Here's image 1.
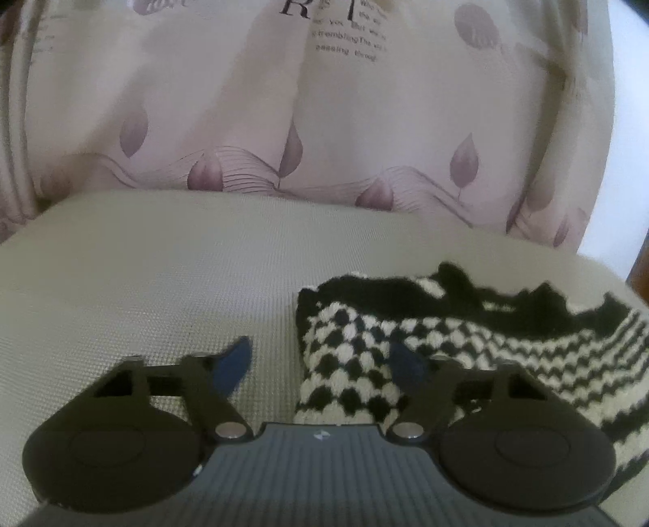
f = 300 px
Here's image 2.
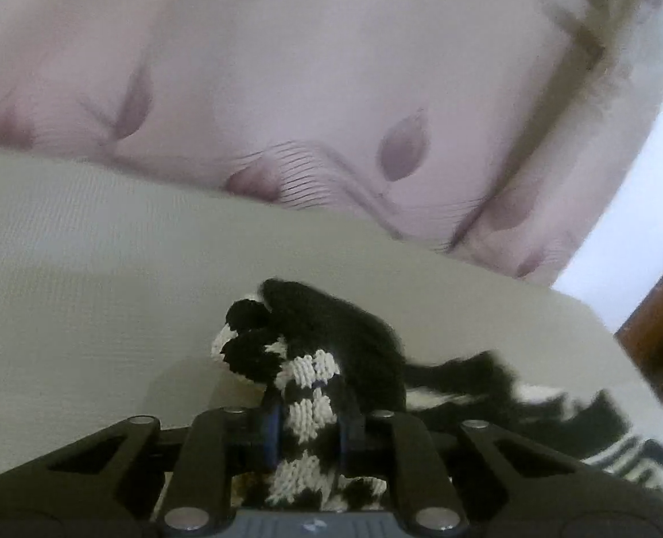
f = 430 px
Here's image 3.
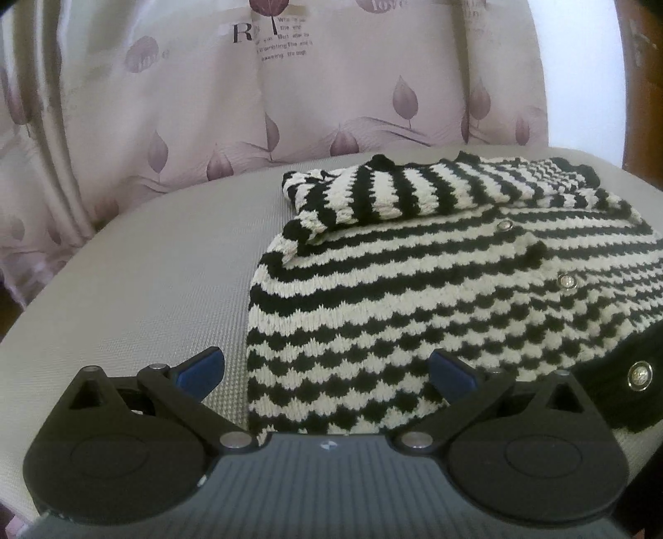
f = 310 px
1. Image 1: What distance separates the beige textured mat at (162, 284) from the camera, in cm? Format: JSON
{"estimate_cm": 22.6}
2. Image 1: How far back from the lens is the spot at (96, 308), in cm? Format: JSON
{"estimate_cm": 18.6}
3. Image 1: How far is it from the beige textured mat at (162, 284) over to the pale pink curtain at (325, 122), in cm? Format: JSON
{"estimate_cm": 26.6}
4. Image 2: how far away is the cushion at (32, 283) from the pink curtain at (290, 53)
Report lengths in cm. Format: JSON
{"estimate_cm": 26.0}
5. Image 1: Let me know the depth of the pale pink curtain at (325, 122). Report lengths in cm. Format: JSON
{"estimate_cm": 34.5}
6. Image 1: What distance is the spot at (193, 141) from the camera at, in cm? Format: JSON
{"estimate_cm": 34.6}
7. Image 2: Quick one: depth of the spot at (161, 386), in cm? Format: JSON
{"estimate_cm": 21.3}
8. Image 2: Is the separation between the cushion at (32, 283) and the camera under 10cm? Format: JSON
{"estimate": false}
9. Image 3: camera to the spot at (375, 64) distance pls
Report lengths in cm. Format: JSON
{"estimate_cm": 50.7}
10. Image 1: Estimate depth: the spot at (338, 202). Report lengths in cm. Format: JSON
{"estimate_cm": 41.4}
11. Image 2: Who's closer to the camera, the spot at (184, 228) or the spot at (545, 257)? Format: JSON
{"estimate": "spot at (184, 228)"}
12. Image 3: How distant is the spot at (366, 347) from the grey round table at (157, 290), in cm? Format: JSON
{"estimate_cm": 21.1}
